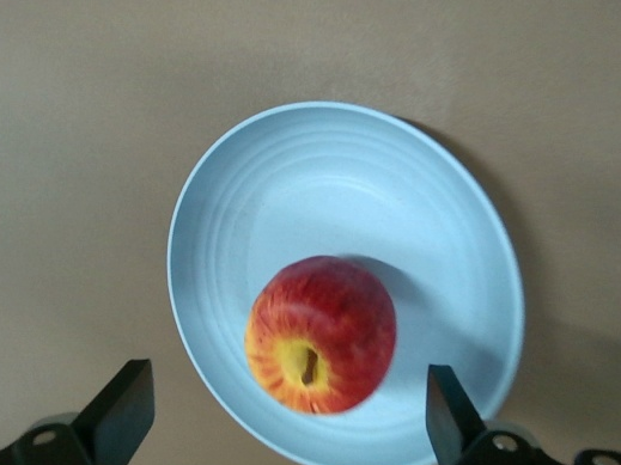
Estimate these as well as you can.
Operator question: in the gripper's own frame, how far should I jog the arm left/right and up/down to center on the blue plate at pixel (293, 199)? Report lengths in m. 0.004 m to the left; 0.063 m up.
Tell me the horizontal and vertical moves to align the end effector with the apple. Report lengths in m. 0.011 m to the right; 0.010 m up.
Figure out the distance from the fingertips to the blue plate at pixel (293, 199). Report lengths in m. 0.120 m.
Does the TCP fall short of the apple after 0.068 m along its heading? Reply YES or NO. NO.
